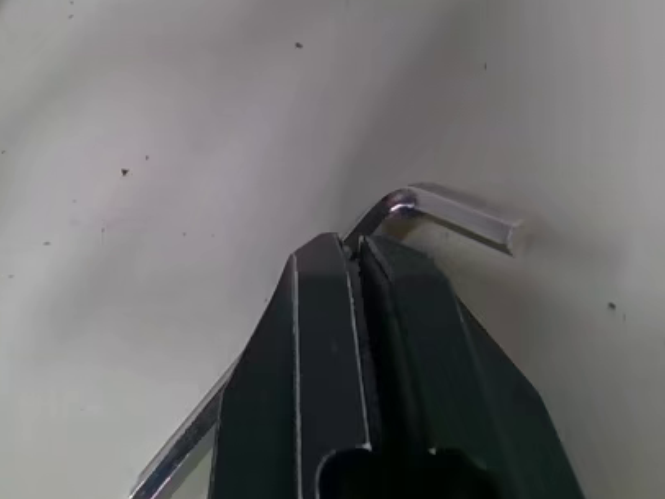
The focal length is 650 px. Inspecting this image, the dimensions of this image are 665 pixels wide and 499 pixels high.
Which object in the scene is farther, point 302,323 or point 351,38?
point 351,38

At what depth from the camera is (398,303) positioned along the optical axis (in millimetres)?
73

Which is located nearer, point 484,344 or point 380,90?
point 484,344

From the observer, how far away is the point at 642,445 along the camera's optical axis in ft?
0.295

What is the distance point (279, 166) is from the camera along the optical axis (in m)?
0.107

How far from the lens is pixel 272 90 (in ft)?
0.357

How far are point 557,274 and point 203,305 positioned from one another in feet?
0.176

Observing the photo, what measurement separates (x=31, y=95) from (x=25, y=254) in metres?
0.031

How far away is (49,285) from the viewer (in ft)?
0.362

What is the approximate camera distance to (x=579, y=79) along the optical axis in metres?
0.099

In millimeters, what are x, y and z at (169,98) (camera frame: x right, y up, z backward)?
(-29, 27, -112)

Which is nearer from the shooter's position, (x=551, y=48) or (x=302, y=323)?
(x=302, y=323)

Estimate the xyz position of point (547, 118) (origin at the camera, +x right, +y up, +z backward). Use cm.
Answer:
(3.2, 2.0, -9.9)

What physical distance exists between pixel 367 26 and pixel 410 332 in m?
0.060

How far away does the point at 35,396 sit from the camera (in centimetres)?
10.7

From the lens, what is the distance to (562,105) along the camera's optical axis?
0.099 m

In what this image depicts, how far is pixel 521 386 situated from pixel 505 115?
0.048m

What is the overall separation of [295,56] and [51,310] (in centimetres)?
6.1

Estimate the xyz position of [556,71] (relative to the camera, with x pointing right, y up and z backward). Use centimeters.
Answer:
(3.4, 2.7, -10.0)

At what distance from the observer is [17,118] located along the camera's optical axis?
117 millimetres

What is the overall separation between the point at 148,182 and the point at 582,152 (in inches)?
2.74
